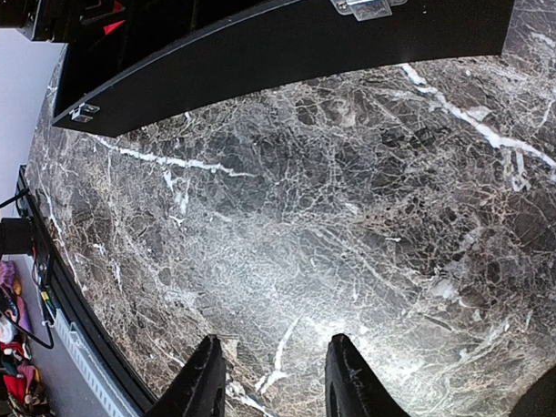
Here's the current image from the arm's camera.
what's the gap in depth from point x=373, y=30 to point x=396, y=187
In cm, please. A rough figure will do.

3 cm

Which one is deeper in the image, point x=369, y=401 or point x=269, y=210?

point x=269, y=210

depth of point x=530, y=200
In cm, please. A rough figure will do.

12 cm

